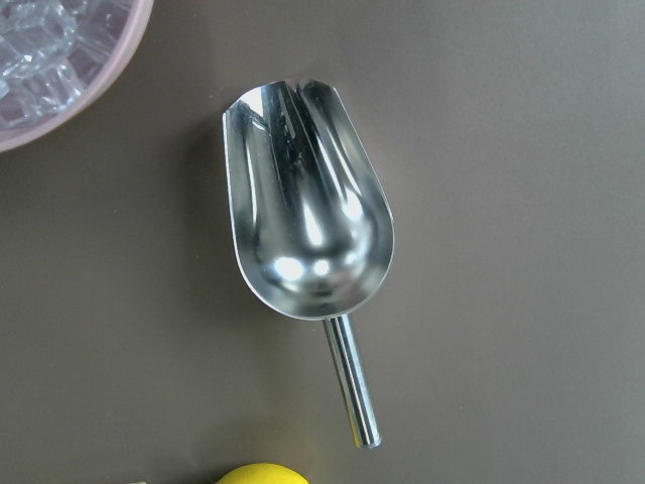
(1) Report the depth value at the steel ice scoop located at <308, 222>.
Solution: It's roughly 29.6cm from the lens.
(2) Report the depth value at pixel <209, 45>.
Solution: It's roughly 28.4cm from the lens.
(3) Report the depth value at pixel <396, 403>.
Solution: It's roughly 36.6cm from the lens.
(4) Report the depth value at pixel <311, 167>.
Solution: It's roughly 28.9cm from the lens.
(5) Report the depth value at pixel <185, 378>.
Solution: It's roughly 34.8cm from the lens.
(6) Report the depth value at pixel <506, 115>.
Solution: It's roughly 30.7cm from the lens.
